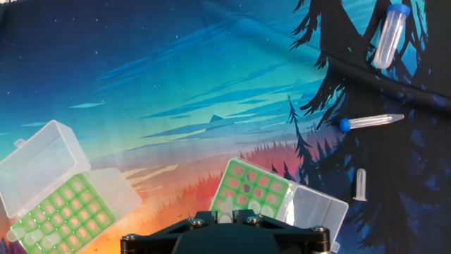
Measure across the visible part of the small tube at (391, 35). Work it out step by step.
True span ~ 2.8 cm
Edges: (382, 33), (398, 38)
Span in pixels = sqrt((398 - 382)**2 + (38 - 33)**2) = 17 px
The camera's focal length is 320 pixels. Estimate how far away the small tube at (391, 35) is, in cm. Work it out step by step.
Depth = focal length * true span / span in pixels = 320 * 2.8 / 17 = 52.7 cm
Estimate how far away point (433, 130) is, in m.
0.543
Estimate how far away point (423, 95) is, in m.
0.522
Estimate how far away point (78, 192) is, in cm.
43.3
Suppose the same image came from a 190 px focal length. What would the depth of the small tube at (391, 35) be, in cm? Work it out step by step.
Depth = focal length * true span / span in pixels = 190 * 2.8 / 17 = 31.3 cm
